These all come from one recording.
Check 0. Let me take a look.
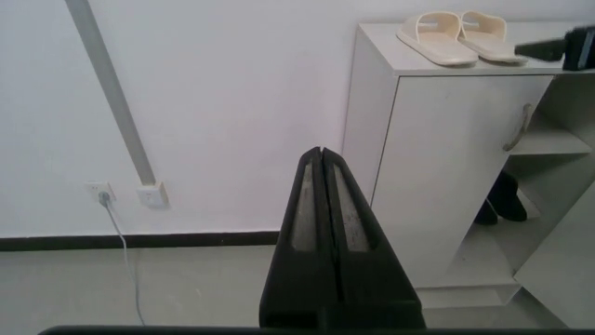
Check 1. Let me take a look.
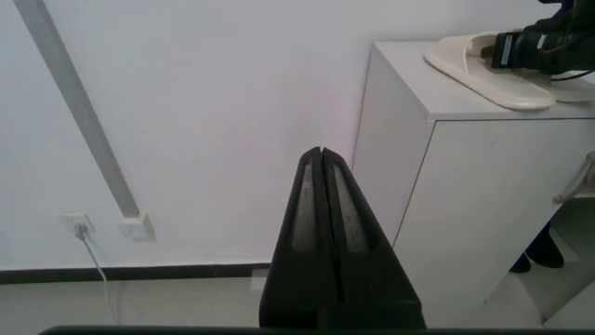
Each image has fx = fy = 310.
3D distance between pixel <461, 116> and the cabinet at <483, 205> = 15.4 cm
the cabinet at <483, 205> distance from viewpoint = 38.8 cm
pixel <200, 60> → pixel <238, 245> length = 47.5 cm
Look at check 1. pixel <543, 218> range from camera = 41.8 cm
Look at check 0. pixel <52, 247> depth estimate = 91.2 cm
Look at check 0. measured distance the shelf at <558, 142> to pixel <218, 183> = 76.8 cm
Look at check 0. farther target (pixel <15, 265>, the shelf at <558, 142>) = pixel <15, 265>
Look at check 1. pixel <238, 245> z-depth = 78.9 cm
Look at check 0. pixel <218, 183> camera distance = 80.3 cm
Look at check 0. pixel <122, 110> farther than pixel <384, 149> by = 19.1 cm
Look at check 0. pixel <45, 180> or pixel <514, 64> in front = pixel <514, 64>
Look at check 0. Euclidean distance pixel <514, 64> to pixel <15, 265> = 129.0 cm
